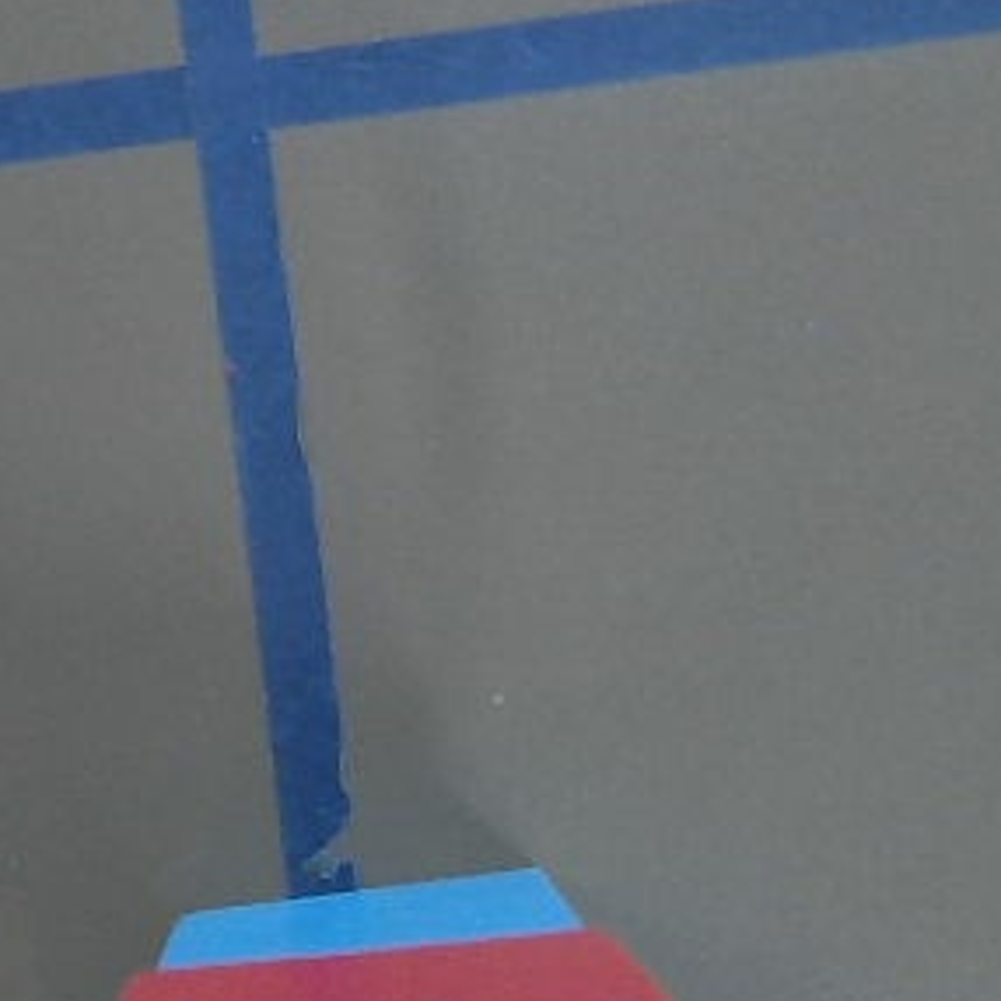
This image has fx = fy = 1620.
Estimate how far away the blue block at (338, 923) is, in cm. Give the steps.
Physical size ≈ 4.7 cm
Endpoints: (170, 943), (563, 898)
Apparent size = √((563 − 170)² + (943 − 898)²) = 396 px
Distance from the camera = focal length × physical size / apparent size = 1620 × 4.7 / 396 = 19.2 cm
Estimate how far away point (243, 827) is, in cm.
21.9
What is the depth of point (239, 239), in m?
0.218
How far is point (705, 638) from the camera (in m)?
0.217
